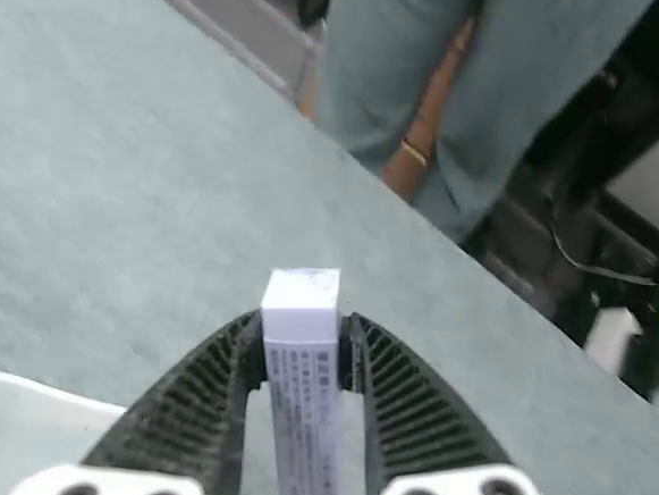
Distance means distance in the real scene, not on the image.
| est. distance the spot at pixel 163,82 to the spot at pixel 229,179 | 4.7 inches |
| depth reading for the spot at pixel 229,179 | 17.3 inches |
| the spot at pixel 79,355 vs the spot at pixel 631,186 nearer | the spot at pixel 79,355 |
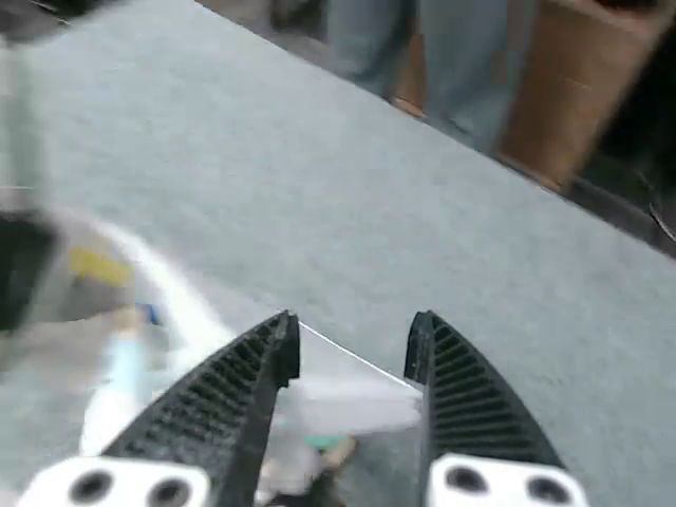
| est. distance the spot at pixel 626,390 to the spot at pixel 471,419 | 13.9 inches |
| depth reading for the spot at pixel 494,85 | 31.5 inches |
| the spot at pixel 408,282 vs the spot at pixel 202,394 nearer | the spot at pixel 202,394 |
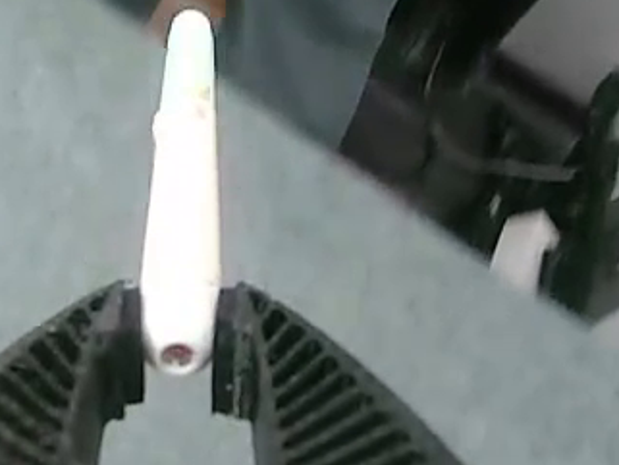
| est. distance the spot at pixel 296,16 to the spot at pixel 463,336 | 13.8 inches |
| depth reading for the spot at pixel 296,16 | 29.8 inches |
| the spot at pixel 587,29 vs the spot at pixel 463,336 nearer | the spot at pixel 463,336 |
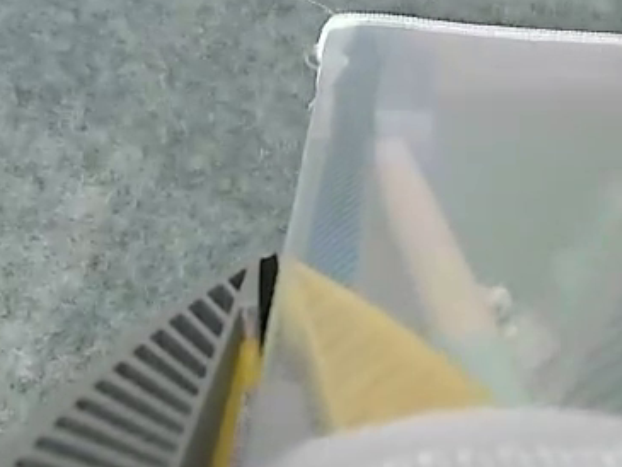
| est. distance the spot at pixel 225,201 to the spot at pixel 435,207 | 3.9 inches |
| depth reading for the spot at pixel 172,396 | 3.1 inches |
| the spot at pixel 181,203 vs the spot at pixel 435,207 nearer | the spot at pixel 435,207 |
